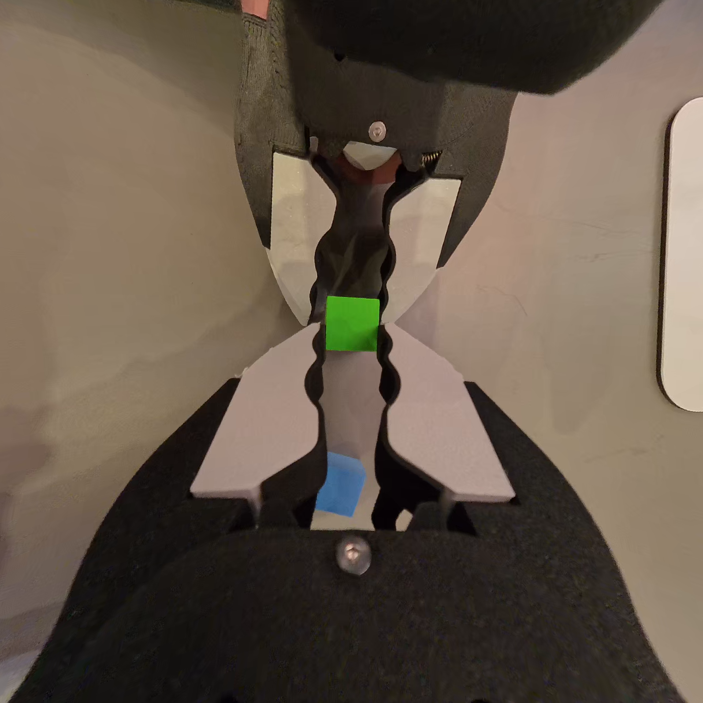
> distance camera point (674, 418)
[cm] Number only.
21.8
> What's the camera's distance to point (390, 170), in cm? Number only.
16.8
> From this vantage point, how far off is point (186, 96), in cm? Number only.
17.6
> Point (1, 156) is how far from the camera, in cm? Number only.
16.5
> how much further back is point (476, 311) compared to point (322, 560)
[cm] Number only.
15.2
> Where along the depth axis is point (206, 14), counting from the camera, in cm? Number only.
17.7
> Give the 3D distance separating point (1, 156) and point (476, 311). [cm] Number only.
29.4
